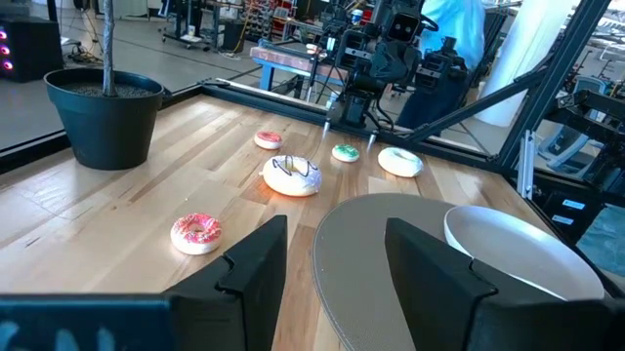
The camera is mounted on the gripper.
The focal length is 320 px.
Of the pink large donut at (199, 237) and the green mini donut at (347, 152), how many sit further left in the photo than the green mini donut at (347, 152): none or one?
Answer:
one
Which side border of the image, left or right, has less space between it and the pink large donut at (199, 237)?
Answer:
left
